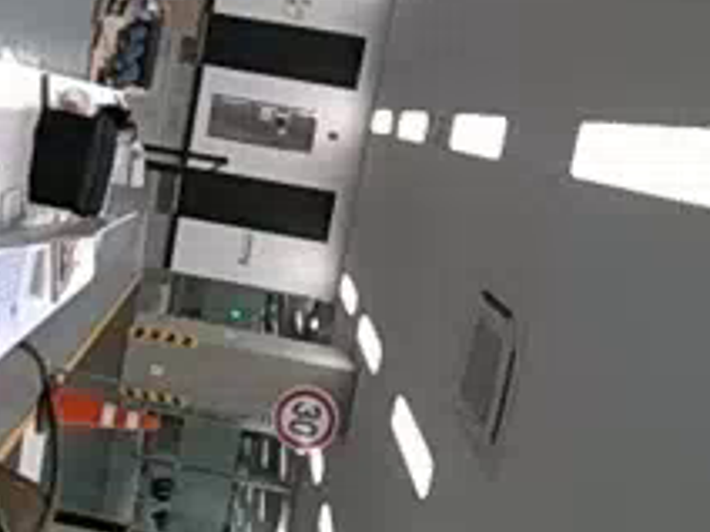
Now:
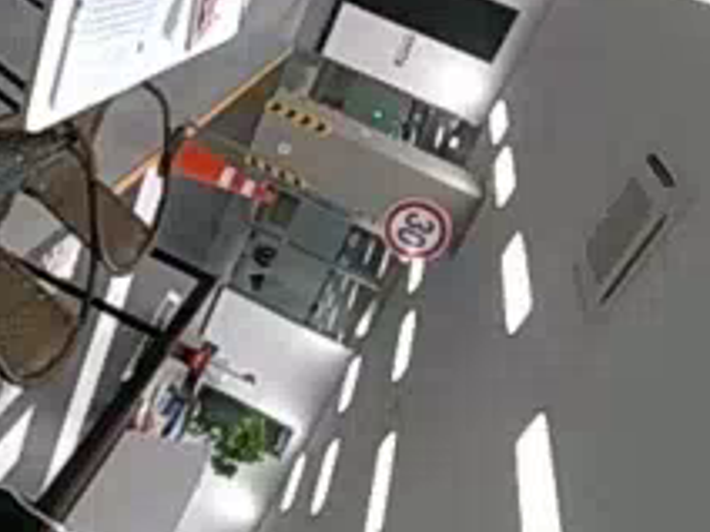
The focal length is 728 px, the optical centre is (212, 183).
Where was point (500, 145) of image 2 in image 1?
[357, 315]
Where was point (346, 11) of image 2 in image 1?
[184, 225]
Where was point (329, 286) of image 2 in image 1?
[236, 502]
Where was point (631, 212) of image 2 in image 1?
[487, 349]
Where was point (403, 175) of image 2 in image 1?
[277, 367]
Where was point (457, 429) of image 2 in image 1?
out of view
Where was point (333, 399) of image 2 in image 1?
out of view
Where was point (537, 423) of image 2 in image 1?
out of view
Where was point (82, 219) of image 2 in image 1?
out of view
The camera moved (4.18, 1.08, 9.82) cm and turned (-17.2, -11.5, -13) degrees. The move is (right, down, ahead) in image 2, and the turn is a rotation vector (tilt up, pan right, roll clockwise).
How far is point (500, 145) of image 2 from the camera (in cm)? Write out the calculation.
In image 1: (357, 315)
Lens distortion: small
With the camera's turn undone = (357, 315) rotated by (17.2, 11.5, 13) degrees = (503, 145)
Shift in x = 503 - 500 = 3 px, too small to triangulate
Depth by eye ~ 802.8 cm
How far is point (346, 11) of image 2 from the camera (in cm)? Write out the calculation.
In image 1: (184, 225)
Lens distortion: small
With the camera's turn undone = (184, 225) rotated by (17.2, 11.5, 13) degrees = (349, 13)
Shift in x = 349 - 346 = 3 px, too small to triangulate
Depth by eye ~ 897.8 cm
